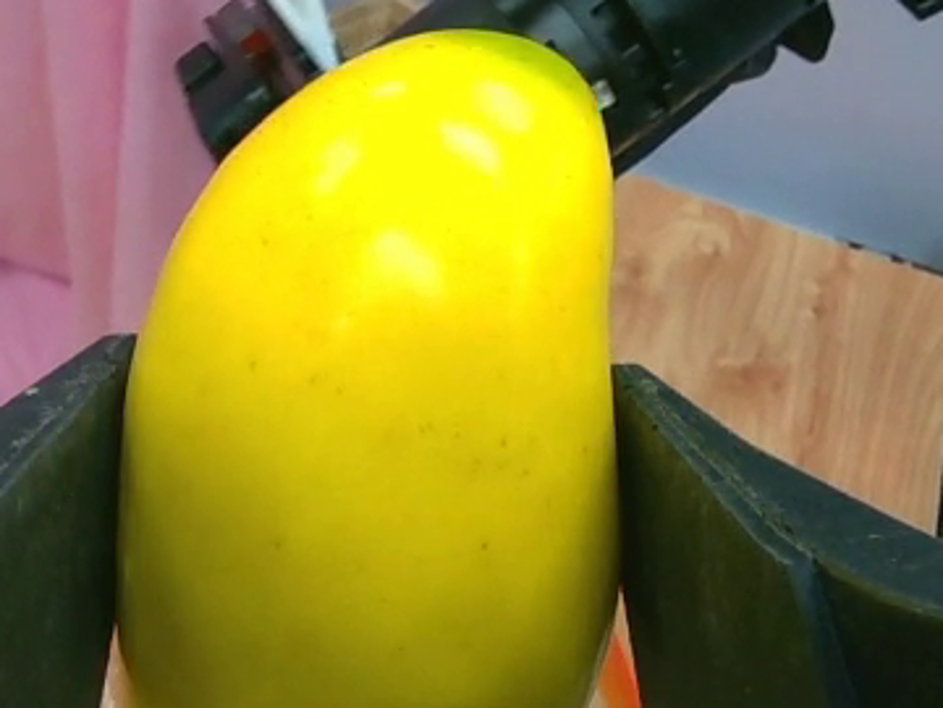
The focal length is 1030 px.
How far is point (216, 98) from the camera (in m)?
0.217
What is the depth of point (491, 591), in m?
0.104
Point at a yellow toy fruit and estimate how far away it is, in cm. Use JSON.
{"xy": [370, 468], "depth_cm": 10.1}
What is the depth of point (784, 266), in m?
0.697
